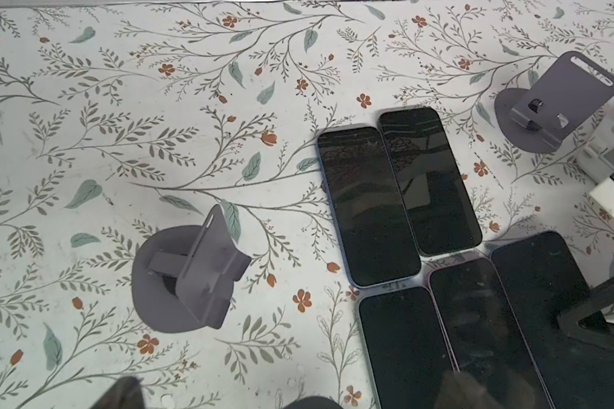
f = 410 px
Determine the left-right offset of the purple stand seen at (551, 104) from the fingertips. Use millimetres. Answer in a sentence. The left/right gap between the gripper fingers and the purple stand seen at (551, 104) measures 264 mm to the right.
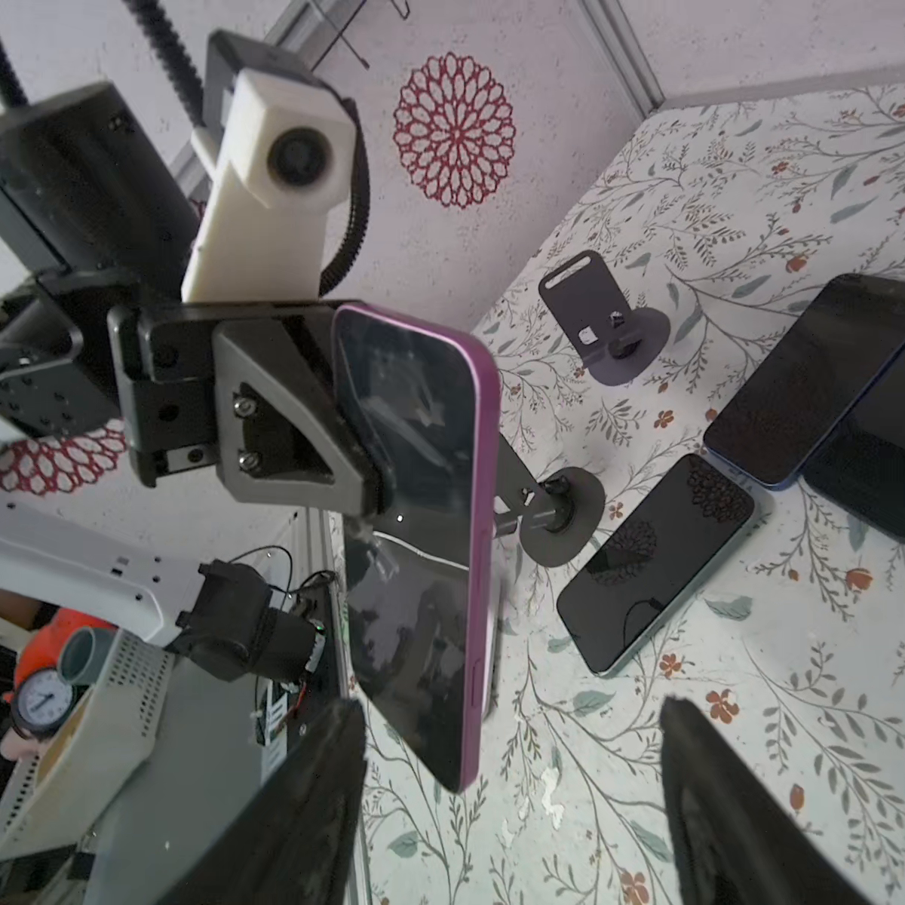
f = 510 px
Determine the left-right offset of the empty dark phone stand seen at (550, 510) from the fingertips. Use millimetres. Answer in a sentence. The left/right gap between the gripper fingers and the empty dark phone stand seen at (550, 510) measures 32 mm to the right.
